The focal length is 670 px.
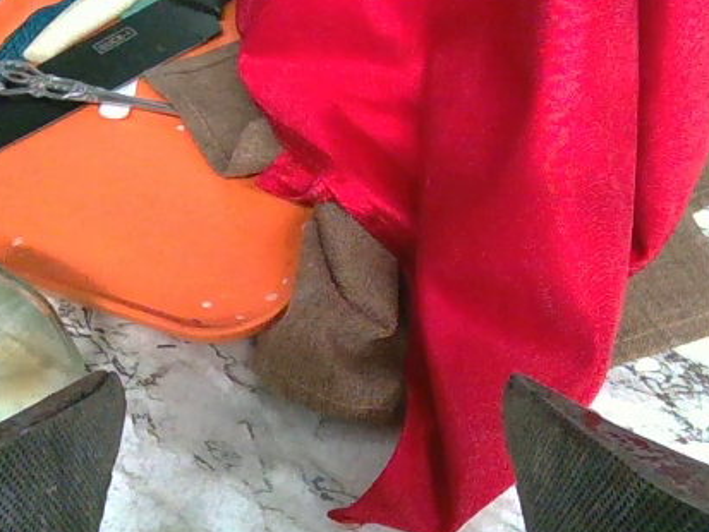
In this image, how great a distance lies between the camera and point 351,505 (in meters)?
0.200

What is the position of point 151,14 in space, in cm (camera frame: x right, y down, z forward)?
(-10.9, -13.5, 36.3)

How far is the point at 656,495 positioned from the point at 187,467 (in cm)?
16.9

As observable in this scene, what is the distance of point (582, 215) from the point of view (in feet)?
0.643

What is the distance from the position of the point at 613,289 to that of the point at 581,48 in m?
0.069

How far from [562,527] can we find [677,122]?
0.172m

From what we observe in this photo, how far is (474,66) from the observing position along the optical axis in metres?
0.219

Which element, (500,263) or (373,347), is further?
(373,347)

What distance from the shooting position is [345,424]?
0.762 feet

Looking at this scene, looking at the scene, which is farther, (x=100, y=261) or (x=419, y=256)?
(x=100, y=261)

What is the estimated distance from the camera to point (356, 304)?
9.08 inches

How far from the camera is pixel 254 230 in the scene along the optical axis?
277mm

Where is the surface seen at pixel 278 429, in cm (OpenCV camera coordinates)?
(-2.6, 5.7, 22.9)

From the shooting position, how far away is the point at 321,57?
0.920ft

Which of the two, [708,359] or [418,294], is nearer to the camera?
[418,294]

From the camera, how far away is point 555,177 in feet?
0.620

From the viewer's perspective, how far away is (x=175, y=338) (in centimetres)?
24.9

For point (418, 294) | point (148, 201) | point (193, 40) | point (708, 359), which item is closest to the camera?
point (418, 294)

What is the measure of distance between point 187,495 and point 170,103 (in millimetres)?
189

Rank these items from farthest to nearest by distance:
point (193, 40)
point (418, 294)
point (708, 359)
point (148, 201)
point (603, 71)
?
point (193, 40) > point (148, 201) > point (708, 359) > point (418, 294) > point (603, 71)

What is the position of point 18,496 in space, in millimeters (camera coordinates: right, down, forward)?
(-50, 34, 95)

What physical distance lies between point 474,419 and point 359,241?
7.7cm

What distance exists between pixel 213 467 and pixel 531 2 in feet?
0.560
